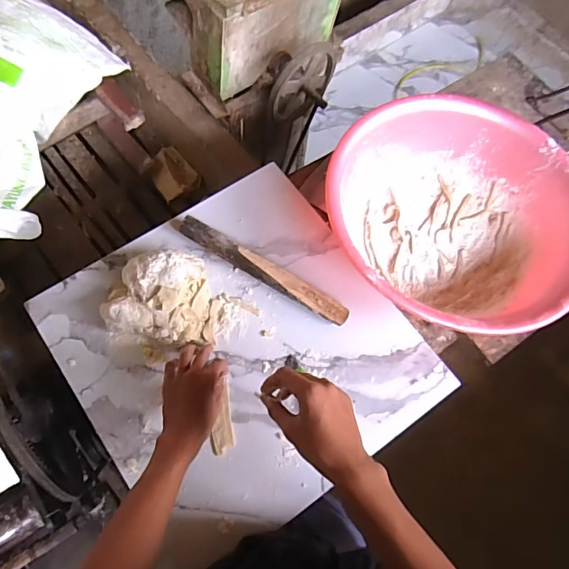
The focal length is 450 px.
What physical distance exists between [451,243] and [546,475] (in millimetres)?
1380

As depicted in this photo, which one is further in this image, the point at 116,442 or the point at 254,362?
the point at 254,362

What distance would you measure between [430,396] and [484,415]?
52.63 inches

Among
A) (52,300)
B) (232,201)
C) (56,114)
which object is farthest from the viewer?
(56,114)

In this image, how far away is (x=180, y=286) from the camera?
64.9 cm

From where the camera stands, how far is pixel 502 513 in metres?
1.818

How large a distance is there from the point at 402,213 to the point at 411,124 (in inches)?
5.99

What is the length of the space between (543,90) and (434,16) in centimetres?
152.9

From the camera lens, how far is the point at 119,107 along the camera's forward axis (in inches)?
39.37

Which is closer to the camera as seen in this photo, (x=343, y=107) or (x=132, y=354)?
(x=132, y=354)

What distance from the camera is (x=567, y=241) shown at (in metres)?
0.775

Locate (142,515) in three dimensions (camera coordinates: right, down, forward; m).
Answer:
(-0.145, 0.235, 0.432)

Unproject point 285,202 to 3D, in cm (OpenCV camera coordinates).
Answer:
(-0.2, -14.3, 80.3)

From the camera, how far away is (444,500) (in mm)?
1950

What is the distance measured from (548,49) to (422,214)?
1799 mm

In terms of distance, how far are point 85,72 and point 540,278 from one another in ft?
3.330

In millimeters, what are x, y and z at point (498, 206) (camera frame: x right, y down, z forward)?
(381, -139, 863)

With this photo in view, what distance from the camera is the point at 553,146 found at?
0.796 meters

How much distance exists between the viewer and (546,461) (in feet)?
5.727

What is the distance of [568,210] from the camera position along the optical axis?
2.579 ft

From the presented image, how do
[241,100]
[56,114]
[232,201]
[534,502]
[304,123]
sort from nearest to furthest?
[232,201] → [56,114] → [241,100] → [304,123] → [534,502]

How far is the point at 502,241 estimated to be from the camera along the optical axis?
847 millimetres

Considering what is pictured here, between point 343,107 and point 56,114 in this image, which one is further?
point 343,107
